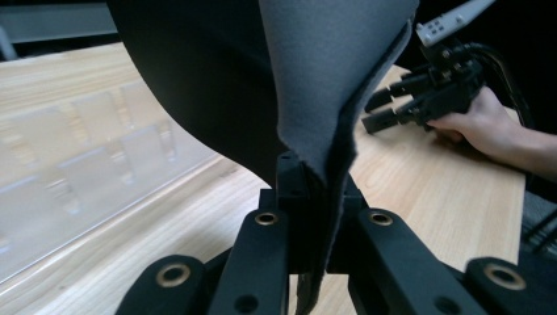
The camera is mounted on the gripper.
Am I right that the surface at (532, 146) is closer to the camera than the cloth at (309, 85), or not?
No.
Roughly how far is the cloth at (309, 85) from the surface at (333, 29) in the actual scene?
12 millimeters.
camera to the surface at (495, 297) distance pls
51 millimeters.
Which is nearer to us in this shot, the surface at (321, 99) or the surface at (263, 70)?
The surface at (321, 99).
So how far away from us is the surface at (209, 271) in this picture?
65 millimeters.
Estimate the distance between the camera and the surface at (333, 29).
55 millimeters.
Compute the depth of the surface at (368, 59) in camera coordinates.
61 millimeters.
